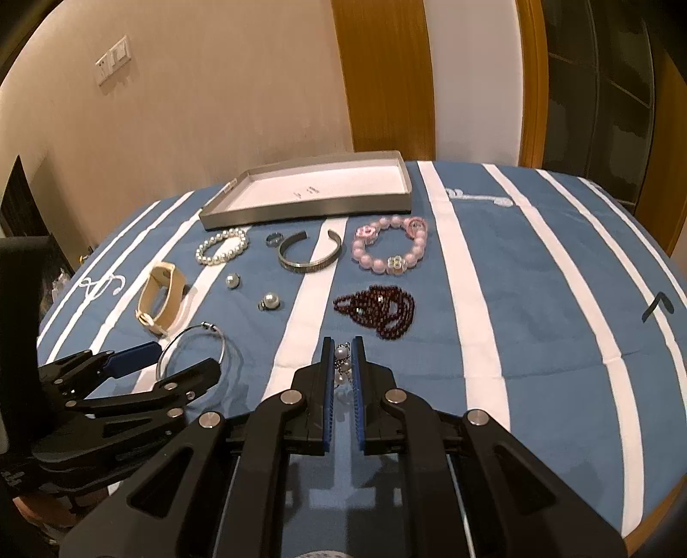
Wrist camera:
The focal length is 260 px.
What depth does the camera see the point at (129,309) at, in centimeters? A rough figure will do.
Approximately 25 centimeters
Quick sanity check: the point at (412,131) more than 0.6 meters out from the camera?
No
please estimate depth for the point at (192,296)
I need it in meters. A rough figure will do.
Approximately 0.25 meters
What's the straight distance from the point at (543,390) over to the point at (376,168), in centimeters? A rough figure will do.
Approximately 42 centimeters
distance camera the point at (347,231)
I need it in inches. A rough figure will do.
Approximately 12 inches
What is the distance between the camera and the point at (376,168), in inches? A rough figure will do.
Approximately 17 inches
